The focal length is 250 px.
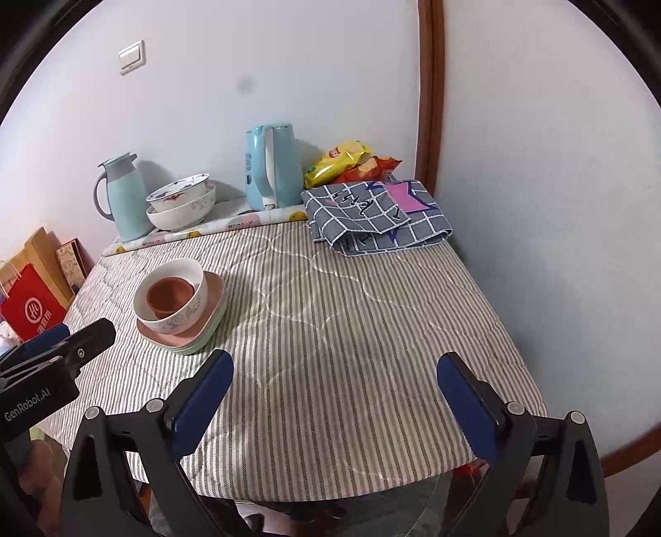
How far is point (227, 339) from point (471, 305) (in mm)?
364

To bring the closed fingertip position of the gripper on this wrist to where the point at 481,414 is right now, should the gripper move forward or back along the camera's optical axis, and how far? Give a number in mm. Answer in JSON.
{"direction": "back", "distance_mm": 61}

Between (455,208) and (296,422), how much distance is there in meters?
0.626

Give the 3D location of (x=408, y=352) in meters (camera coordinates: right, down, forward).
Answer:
(0.091, 0.089, 0.304)

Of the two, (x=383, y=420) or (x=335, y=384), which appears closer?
(x=383, y=420)

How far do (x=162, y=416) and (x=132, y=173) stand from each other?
70.3 centimetres

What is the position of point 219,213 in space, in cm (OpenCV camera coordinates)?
(-30.4, -17.7, 59.8)

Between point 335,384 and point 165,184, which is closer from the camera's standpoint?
point 335,384

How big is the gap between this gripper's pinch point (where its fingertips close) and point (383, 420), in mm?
170

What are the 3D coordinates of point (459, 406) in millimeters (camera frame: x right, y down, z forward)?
(50, 50, 85)

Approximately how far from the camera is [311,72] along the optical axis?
48.1cm

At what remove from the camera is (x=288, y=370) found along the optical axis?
0.952 ft

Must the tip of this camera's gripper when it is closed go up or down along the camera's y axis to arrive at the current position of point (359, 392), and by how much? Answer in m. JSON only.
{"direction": "down", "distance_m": 0.089}

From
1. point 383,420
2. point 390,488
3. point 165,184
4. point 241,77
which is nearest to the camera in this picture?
point 390,488

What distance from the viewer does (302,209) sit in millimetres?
525

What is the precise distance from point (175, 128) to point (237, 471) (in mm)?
757

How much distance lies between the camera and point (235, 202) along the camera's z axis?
2.108 feet

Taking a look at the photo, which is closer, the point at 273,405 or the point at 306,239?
the point at 273,405

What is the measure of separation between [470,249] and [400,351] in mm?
412

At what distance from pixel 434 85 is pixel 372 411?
74.1 centimetres

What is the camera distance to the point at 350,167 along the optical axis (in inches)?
22.13

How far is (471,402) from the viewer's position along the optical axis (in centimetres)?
7.7

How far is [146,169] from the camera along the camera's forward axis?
54.0cm

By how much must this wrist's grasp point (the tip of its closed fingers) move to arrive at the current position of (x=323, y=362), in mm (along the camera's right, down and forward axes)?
(-16, 62, 170)

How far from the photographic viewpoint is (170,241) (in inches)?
20.16

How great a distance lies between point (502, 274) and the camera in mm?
467

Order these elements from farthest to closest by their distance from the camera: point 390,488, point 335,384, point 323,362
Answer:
point 323,362 → point 335,384 → point 390,488
